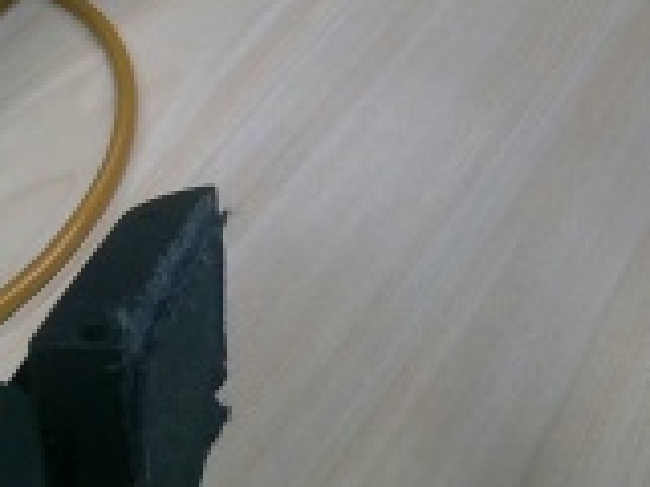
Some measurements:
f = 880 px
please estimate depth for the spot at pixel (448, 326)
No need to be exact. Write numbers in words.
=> Nineteen centimetres
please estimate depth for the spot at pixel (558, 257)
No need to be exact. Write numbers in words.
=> Twenty centimetres
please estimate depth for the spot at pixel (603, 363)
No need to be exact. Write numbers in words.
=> Eighteen centimetres
